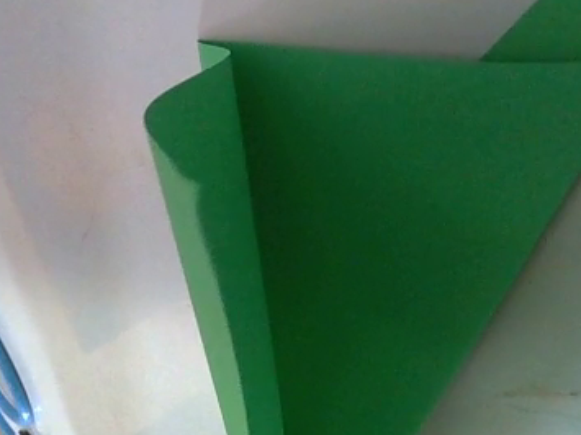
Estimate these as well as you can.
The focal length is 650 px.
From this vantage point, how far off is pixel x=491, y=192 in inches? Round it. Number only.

4

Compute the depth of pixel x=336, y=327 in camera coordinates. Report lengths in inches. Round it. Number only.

5

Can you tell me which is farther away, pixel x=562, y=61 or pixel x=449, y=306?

pixel x=449, y=306

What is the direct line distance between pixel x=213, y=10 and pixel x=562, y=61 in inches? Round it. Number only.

3

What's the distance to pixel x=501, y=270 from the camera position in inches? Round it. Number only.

4

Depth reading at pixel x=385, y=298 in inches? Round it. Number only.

5

